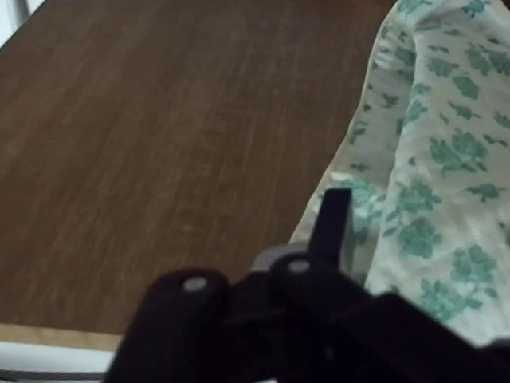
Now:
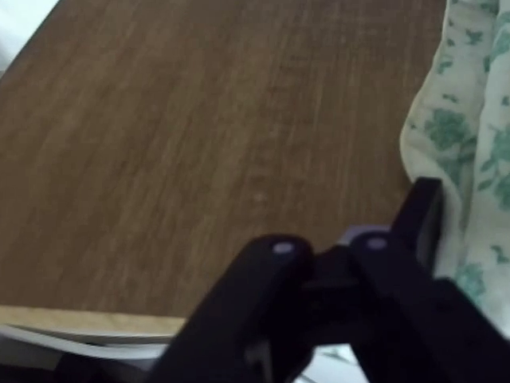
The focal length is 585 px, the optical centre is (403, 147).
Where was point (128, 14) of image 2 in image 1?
[76, 56]
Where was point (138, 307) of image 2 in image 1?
[65, 322]
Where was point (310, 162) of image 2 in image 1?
[236, 199]
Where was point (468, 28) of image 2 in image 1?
[385, 92]
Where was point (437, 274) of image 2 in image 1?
on the gripper
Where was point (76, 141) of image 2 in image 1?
[16, 169]
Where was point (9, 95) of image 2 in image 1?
out of view
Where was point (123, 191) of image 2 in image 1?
[58, 217]
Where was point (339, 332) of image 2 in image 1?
on the gripper
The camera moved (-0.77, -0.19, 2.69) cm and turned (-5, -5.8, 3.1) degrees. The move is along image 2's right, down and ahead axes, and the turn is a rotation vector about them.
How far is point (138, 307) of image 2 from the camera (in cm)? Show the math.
Match in image 1: (65, 322)
Lens distortion: small
Corrected for the turn = (65, 322) rotated by (5, 5.8, -3.1) degrees = (154, 276)
Disparity in y = 276 - 307 = -31 px
Pixels from centre = 276 - 147 = 129 px
Depth = (focal length · move down - pixels from centre · move ahead) / disparity = (585 · (-0.19) - 129 · 2.69) / (-31) = (-111.15 - 347.01) / (-31) = -458.16 / (-31) = 14.8 cm
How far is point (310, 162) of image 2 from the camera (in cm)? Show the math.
Match in image 1: (236, 199)
Lens distortion: small
Corrected for the turn = (236, 199) rotated by (5, 5.8, -3.1) degrees = (301, 154)
Disparity in x = 301 - 310 = -9 px, too small to triangulate
Depth by eye ≈ 18.2 cm
